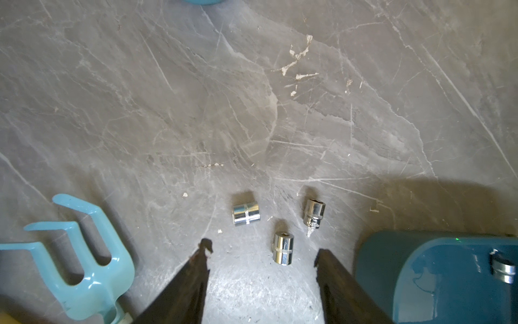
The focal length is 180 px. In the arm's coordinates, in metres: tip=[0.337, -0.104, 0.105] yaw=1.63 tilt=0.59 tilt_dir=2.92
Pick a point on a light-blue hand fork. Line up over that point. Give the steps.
Light-blue hand fork: pixel (89, 298)
Where the gripper would land: (244, 221)
Error right in the picture ≈ -0.135 m
Error up in the picture ≈ -0.060 m
Picture right, in the arm's axes = (cos(yaw), sin(yaw)) = (cos(1.63), sin(1.63)) = (-0.059, 0.998)
Picture up, in the arm's axes = (-sin(yaw), cos(yaw)) = (-0.998, -0.059)
Move = error right × picture right + error up × picture up = -0.135 × (-0.059, 0.998) + (-0.060) × (-0.998, -0.059) = (0.068, -0.131) m
New position = tip + move = (0.337, -0.104) + (0.068, -0.131) = (0.405, -0.235) m
Distance to move = √(0.068² + (-0.131)²) = 0.148 m
Lined up before the move (within 0.02 m)? 0.148 ≥ 0.02, so no
